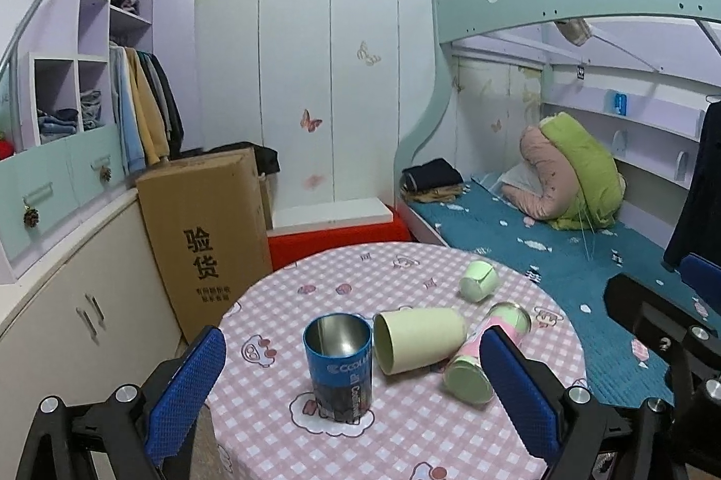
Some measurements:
Q: Is the width of the blue cup above 5.8 inches? Return a boolean.
A: false
